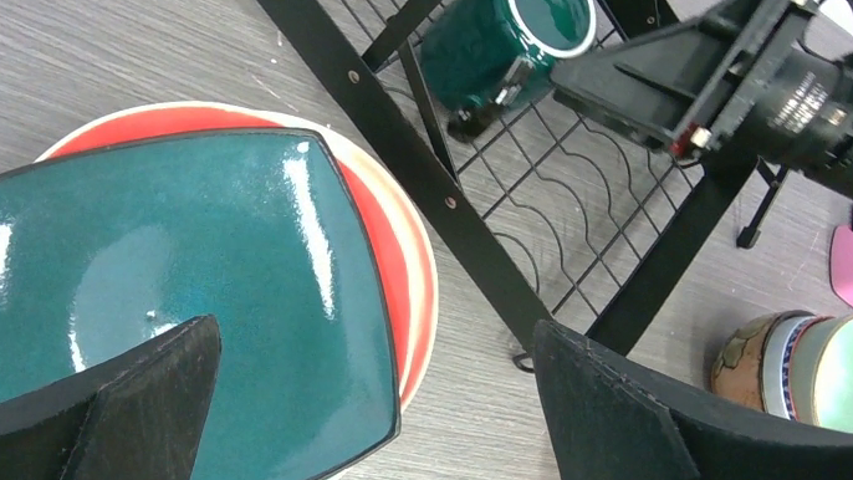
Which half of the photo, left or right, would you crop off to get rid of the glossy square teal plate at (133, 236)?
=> left
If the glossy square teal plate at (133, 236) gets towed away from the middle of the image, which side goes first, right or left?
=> left
